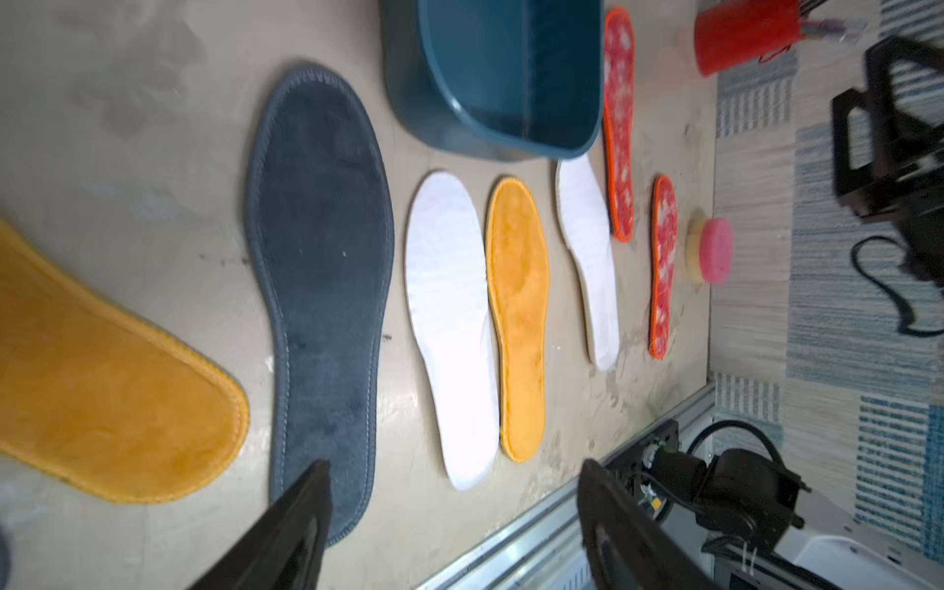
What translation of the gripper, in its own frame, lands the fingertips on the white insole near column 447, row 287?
0.007 metres left; 0.025 metres down; 0.159 metres forward.
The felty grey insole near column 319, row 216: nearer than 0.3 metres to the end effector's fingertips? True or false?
True.
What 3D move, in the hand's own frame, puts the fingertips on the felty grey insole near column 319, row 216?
0.077 metres left; 0.037 metres up; 0.121 metres forward.
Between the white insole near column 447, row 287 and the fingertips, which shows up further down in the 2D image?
The fingertips.
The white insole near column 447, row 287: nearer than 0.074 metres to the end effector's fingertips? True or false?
False.
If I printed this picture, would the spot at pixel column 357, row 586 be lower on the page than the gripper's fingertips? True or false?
True.
